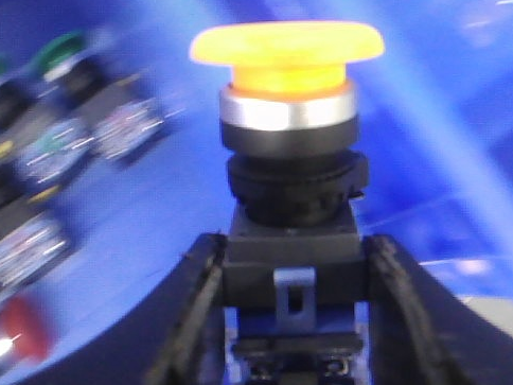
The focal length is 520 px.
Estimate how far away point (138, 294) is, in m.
0.322
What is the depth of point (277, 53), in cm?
9.7
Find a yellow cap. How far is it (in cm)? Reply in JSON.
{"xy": [283, 60], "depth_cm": 9.8}
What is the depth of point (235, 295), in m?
0.103
